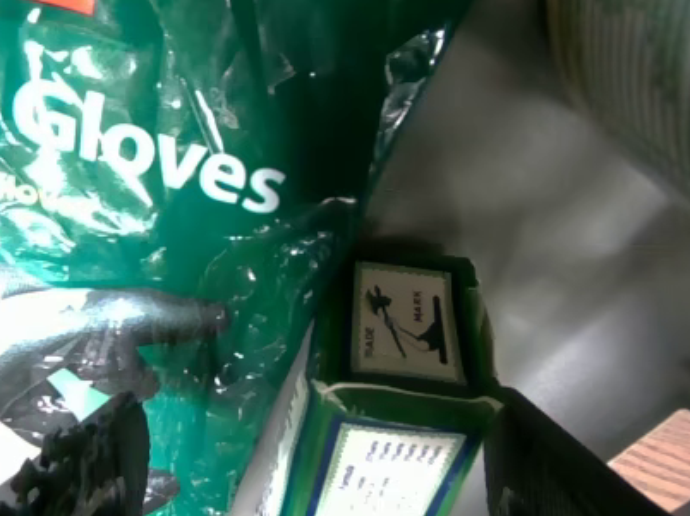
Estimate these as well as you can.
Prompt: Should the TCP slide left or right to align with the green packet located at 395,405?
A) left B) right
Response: B

